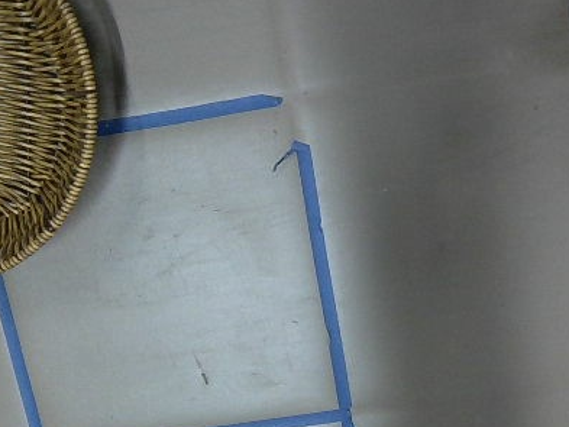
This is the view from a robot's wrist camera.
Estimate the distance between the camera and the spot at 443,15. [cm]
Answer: Approximately 44.2 centimeters.
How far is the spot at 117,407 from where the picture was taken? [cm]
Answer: Approximately 50.8 centimeters.
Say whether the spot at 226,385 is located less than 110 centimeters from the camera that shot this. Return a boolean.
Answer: True
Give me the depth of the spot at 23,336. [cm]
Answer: Approximately 50.5 centimeters.
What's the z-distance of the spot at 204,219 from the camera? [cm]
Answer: Approximately 47.9 centimeters.
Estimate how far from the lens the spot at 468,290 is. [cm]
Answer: Approximately 47.1 centimeters.
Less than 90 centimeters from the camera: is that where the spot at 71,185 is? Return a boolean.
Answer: True
